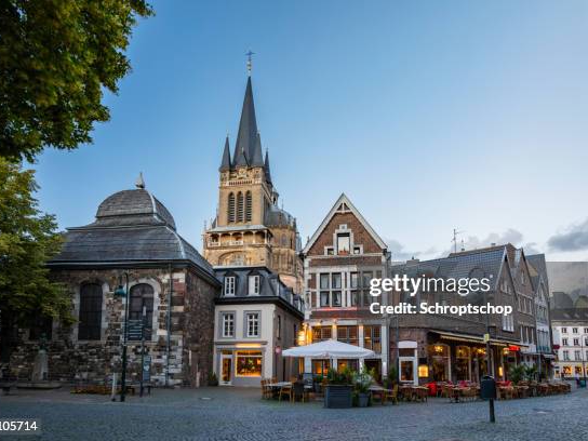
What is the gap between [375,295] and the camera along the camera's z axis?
3216 cm

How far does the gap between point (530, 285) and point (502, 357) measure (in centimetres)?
1249

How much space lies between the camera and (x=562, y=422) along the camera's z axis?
1542 centimetres

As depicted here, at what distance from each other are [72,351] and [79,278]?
4.13m

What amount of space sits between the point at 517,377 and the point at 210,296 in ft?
61.4

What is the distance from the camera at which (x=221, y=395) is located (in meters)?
26.9

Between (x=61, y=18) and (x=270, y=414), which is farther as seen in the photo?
(x=270, y=414)

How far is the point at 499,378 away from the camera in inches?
1660

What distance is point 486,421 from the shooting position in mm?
15487

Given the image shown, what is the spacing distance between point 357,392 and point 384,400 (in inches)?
77.0

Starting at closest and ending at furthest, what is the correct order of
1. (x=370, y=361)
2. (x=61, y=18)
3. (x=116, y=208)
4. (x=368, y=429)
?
(x=61, y=18), (x=368, y=429), (x=370, y=361), (x=116, y=208)

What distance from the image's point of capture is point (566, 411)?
19325 millimetres

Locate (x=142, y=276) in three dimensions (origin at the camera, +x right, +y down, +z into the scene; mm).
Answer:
(-8493, 3115, 32860)

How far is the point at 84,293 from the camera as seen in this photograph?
3357 centimetres

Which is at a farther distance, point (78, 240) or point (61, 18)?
point (78, 240)

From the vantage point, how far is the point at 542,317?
55.9 meters

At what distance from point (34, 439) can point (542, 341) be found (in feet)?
171

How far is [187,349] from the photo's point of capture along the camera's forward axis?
32.5 meters

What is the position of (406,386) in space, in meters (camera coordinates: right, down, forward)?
(4.71, 6.91, 24.41)

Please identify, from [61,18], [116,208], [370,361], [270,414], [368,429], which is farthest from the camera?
[116,208]

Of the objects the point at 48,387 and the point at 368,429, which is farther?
the point at 48,387

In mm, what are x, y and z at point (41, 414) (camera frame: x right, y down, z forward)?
(-6611, 5083, 15404)

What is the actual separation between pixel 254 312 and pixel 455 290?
15.5 metres
